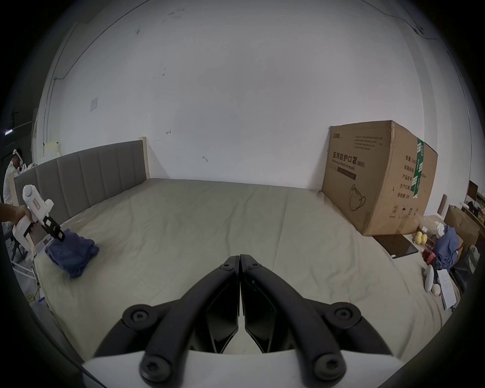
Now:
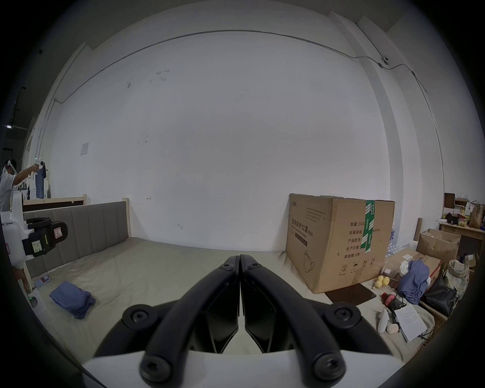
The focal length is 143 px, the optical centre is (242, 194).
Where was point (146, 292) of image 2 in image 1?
[164, 229]
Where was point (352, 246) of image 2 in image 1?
[404, 184]
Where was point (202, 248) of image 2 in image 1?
[231, 182]
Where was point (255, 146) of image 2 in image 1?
[291, 71]
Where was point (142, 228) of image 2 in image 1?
[161, 167]
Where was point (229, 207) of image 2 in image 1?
[262, 134]
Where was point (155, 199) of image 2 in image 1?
[175, 132]
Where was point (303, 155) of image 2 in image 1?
[343, 89]
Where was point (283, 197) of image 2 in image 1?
[322, 128]
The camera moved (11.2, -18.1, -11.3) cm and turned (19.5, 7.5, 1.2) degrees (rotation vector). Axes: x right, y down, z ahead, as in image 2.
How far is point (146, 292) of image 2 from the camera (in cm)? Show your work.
Match in image 1: (164, 229)
Lens distortion: too large to triangulate
Depth ≈ 47.8 cm
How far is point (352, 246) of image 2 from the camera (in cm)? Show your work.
Match in image 1: (404, 184)
Lens distortion: too large to triangulate
Depth ≈ 54.5 cm
